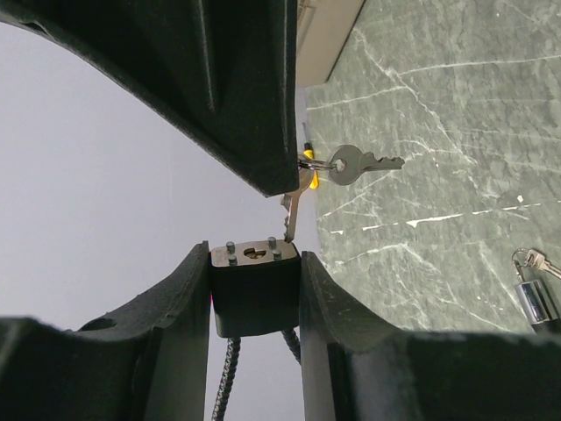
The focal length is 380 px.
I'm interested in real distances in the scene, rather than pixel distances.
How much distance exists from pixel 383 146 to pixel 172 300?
0.558 m

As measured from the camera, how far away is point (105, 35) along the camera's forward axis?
0.298 feet

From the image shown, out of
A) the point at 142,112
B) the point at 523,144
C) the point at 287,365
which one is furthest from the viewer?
the point at 287,365

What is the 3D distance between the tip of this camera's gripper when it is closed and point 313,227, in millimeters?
666

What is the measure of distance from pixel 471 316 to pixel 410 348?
1.624 ft

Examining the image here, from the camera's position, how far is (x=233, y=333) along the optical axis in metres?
0.138

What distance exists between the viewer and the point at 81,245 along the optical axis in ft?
2.093

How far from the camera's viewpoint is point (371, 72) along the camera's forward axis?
0.621 metres

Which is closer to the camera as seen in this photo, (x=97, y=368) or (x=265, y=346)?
(x=97, y=368)

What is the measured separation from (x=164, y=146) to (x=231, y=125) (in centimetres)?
63.9

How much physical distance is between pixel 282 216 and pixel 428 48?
409mm

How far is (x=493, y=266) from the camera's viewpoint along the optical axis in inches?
16.91

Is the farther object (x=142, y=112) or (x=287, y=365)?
(x=287, y=365)

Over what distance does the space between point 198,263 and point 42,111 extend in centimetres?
66.4

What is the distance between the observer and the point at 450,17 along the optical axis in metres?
0.471

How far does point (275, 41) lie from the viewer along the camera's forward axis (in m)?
0.107

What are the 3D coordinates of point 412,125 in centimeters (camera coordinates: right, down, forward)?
(18.8, -12.0, 53.9)

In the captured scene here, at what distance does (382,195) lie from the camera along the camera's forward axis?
608mm

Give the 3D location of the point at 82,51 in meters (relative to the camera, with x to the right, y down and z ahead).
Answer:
(-0.046, -0.037, 0.086)

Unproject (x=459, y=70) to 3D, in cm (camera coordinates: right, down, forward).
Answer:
(21.9, -17.1, 46.1)

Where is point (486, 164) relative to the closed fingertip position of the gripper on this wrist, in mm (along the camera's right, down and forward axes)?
(243, -71, 285)

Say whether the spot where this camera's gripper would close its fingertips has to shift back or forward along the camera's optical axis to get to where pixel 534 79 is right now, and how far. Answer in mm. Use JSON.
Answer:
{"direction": "forward", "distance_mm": 231}

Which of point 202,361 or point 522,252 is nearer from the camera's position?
point 202,361

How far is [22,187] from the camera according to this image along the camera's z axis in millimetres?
611

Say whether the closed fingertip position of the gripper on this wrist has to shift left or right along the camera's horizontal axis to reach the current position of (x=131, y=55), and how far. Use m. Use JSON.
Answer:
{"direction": "left", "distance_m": 0.030}

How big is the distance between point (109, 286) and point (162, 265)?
95 millimetres

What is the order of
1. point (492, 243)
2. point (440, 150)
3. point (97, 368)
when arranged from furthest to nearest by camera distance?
1. point (440, 150)
2. point (492, 243)
3. point (97, 368)
